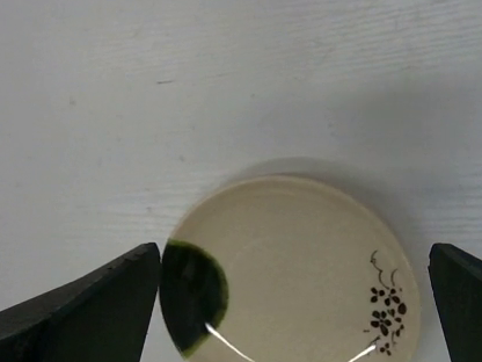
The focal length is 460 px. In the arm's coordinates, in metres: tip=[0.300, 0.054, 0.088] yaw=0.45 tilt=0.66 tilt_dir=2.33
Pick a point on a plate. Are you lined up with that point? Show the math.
Plate: at (290, 303)
Where the gripper would land if lowered straight down: (335, 191)
Error right in the image ≈ -0.026 m
Error up in the image ≈ -0.070 m
Image right, in the arm's axes = (cos(yaw), sin(yaw)) = (cos(0.45), sin(0.45)) = (0.900, 0.435)
Image up, in the arm's axes = (-sin(yaw), cos(yaw)) = (-0.435, 0.900)
Move = error right × image right + error up × image up = -0.026 × (0.900, 0.435) + (-0.070) × (-0.435, 0.900) = (0.007, -0.074) m
Target = tip + move = (0.300, 0.054) + (0.007, -0.074) = (0.307, -0.020) m
Length of the move = √(0.007² + (-0.074)²) = 0.074 m
Lined up (within 0.02 m)? 0.074 ≥ 0.02, so no
